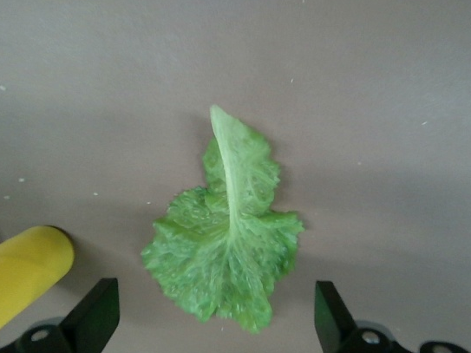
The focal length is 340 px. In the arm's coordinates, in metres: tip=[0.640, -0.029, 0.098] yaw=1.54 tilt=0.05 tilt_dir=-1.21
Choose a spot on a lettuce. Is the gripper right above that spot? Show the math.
Lettuce: pixel (226, 230)
Spot straight below the gripper: (230, 232)
Offset right in the picture ≈ -0.003 m
Offset up in the picture ≈ 0.000 m
Picture right, in the arm's axes = (cos(yaw), sin(yaw)) = (cos(1.54), sin(1.54)) = (0.031, 1.000)
Picture up, in the arm's axes = (-sin(yaw), cos(yaw)) = (-1.000, 0.031)
Move = offset right * picture right + offset up * picture up = -0.003 * (0.031, 1.000) + 0.000 * (-1.000, 0.031) = (0.000, -0.003) m
New position = tip + move = (0.640, -0.029) + (0.000, -0.003) = (0.640, -0.032) m
Distance to move = sqrt(0.000^2 + (-0.003)^2) = 0.003 m
Lined up (within 0.02 m)? 0.003 < 0.02, so yes
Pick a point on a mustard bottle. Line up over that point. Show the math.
Mustard bottle: pixel (9, 280)
Spot straight below the gripper: (230, 232)
Offset right in the picture ≈ -0.137 m
Offset up in the picture ≈ -0.017 m
Picture right, in the arm's axes = (cos(yaw), sin(yaw)) = (cos(1.54), sin(1.54)) = (0.031, 1.000)
Picture up, in the arm's axes = (-sin(yaw), cos(yaw)) = (-1.000, 0.031)
Move = offset right * picture right + offset up * picture up = -0.137 * (0.031, 1.000) + (-0.017) * (-1.000, 0.031) = (0.013, -0.138) m
New position = tip + move = (0.640, -0.029) + (0.013, -0.138) = (0.653, -0.167) m
Distance to move = sqrt(0.013^2 + (-0.138)^2) = 0.139 m
Lined up before moving (within 0.02 m)? 0.139 >= 0.02, so no
